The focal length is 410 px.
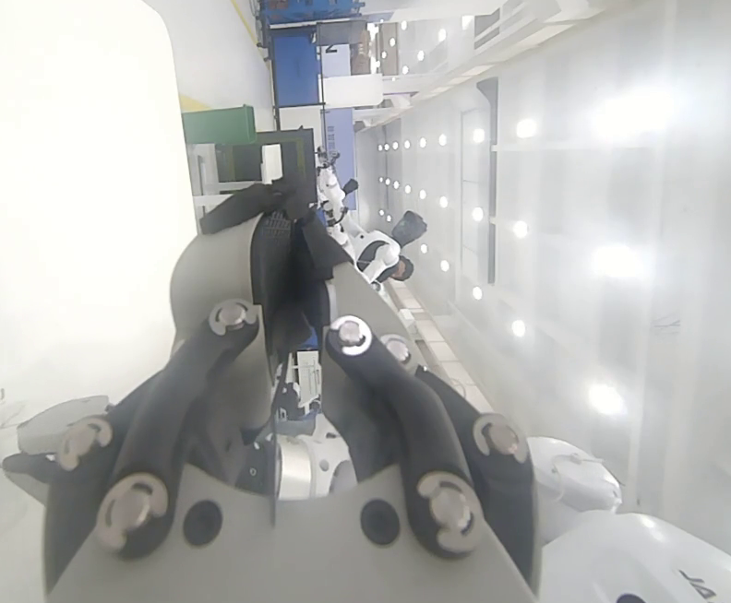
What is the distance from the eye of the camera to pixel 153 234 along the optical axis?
54.2cm

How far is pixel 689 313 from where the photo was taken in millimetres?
4108

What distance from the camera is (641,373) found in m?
4.61

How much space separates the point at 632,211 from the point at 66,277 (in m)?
4.91

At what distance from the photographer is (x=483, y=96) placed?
18.715 ft

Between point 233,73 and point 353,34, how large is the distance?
2286 millimetres

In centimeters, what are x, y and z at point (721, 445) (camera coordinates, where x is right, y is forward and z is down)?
(284.7, 417.2, 109.1)

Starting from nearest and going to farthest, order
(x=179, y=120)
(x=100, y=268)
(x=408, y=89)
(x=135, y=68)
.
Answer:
(x=100, y=268) < (x=135, y=68) < (x=179, y=120) < (x=408, y=89)

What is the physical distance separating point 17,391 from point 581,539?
0.54m

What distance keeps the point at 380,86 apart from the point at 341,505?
266.36 inches

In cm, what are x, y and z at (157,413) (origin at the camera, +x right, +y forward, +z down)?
(-3.8, 7.3, 1.9)

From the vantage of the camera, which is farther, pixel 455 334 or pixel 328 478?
pixel 455 334

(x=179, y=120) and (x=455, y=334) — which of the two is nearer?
(x=179, y=120)

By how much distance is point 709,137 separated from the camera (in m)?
3.64

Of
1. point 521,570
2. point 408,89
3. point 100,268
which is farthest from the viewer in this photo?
point 408,89

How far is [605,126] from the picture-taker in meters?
4.34

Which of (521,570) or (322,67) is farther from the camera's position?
(322,67)

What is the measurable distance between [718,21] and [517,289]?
10.668 ft

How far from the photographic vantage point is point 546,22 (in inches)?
166.50

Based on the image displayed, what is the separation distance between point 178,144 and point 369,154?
608.8cm

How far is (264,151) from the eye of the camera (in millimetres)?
2308

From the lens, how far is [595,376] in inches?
198.54

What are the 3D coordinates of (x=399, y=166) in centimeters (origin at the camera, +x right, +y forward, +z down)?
(50.2, 645.3, -220.9)
